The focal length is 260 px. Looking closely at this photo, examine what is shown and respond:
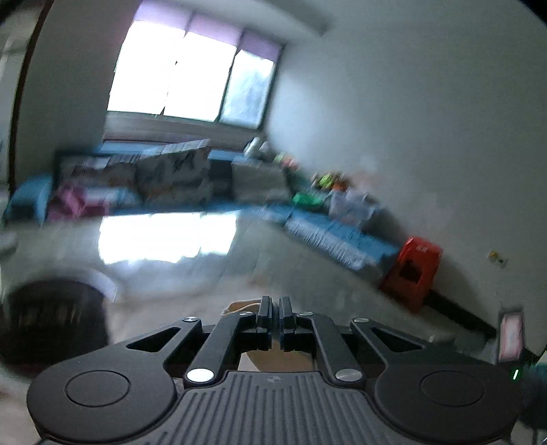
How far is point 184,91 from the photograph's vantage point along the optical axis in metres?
2.420

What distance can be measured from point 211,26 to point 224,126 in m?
1.325

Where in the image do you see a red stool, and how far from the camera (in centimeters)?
[412, 274], 176.6 centimeters

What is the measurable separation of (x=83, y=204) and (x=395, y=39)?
2950mm

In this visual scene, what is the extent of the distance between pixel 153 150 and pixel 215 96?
1.371m

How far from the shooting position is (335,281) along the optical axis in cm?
56.3

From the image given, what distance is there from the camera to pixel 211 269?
48.3 cm

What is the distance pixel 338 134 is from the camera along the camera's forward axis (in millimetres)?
2433

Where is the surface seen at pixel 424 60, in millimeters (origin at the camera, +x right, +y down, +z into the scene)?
(1348, -1630, 1570)

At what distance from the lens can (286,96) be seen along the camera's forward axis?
9.454ft

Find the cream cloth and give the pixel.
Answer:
(239,307)

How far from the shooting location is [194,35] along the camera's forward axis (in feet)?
6.876

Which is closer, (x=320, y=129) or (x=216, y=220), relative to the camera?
(x=216, y=220)

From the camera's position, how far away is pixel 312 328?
103mm

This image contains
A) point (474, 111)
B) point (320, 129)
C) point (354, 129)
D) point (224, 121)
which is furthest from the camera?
point (224, 121)

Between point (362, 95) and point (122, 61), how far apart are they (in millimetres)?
2524

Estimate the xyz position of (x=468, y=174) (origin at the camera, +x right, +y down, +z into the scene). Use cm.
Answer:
(153.2, -52.5, 154.6)

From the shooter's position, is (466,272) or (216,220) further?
(466,272)

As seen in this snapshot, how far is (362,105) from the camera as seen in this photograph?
2.162m
